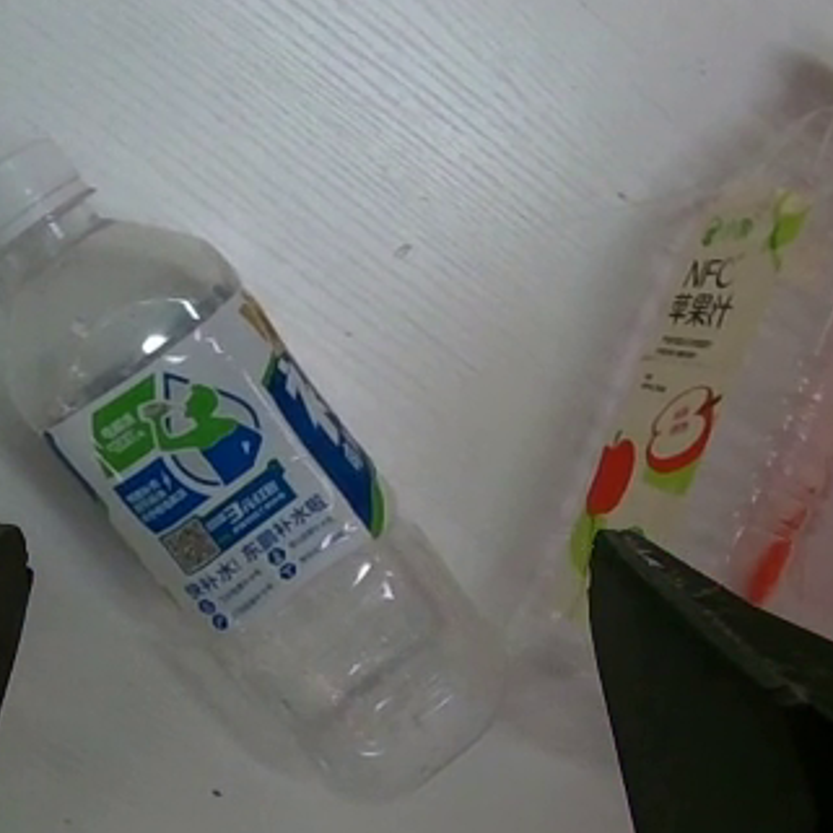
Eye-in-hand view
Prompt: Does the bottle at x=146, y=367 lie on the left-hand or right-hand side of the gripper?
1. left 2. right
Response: 1

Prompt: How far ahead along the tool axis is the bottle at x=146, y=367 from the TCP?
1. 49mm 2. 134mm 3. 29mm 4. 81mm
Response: 4

